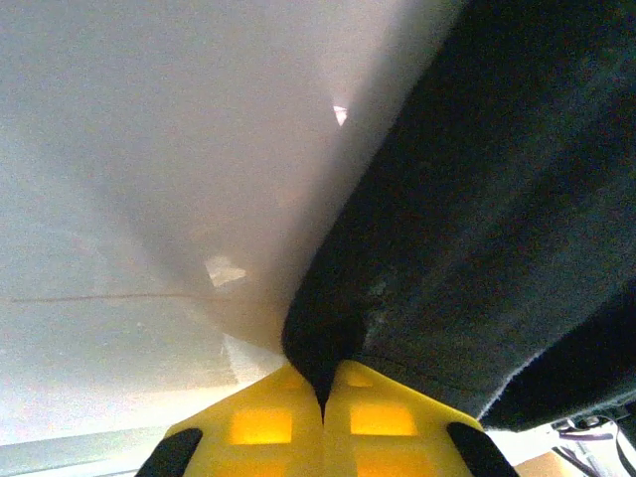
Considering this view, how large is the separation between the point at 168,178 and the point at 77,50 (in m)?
0.017

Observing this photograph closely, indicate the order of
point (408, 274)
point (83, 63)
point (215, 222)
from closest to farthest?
point (83, 63) → point (215, 222) → point (408, 274)

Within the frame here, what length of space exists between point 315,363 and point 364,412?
0.020 meters

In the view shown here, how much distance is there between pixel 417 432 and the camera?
62 millimetres

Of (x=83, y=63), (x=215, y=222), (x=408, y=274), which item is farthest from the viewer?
(x=408, y=274)

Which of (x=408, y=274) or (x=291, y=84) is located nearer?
(x=291, y=84)

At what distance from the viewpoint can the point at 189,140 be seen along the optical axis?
0.152 feet

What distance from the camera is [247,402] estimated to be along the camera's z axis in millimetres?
72

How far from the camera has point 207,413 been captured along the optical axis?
0.068m

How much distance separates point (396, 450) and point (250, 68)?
5.7 cm

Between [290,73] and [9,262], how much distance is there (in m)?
0.045

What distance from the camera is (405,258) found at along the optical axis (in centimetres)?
8.0

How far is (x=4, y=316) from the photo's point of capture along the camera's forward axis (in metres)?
0.060

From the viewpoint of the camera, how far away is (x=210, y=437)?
0.061 metres

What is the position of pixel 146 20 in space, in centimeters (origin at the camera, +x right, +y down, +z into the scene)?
(-1.6, -2.1, 3.6)

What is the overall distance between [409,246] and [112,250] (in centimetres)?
5.3

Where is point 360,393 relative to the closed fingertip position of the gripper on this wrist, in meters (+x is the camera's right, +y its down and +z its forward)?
(0.006, -0.005, -0.019)

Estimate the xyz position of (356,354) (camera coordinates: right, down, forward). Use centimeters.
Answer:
(0.9, 2.9, 9.8)

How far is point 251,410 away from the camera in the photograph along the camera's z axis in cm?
7.1

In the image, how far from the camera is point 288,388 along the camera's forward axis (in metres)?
0.077

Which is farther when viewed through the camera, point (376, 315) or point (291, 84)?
point (376, 315)

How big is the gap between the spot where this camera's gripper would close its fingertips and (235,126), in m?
0.068

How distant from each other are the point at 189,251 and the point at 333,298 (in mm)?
34

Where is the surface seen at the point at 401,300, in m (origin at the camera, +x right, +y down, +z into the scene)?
(0.019, 0.014, 0.088)

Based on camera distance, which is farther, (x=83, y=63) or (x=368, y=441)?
(x=368, y=441)
